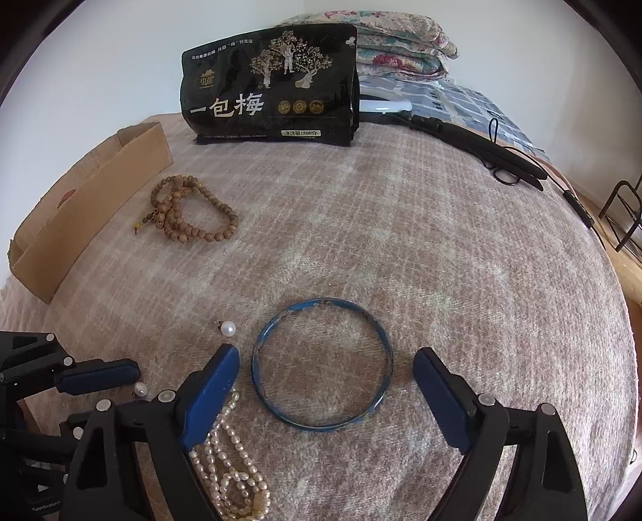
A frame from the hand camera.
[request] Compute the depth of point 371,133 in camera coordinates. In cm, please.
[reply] 27.7 centimeters or so.
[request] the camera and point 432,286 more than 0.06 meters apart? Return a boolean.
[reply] true
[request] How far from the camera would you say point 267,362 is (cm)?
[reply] About 11.8 centimeters.
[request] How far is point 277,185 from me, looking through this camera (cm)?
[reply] Looks like 20.4 centimeters.
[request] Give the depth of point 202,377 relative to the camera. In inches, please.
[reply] Around 3.1 inches.
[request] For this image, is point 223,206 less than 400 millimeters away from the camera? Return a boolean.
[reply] true
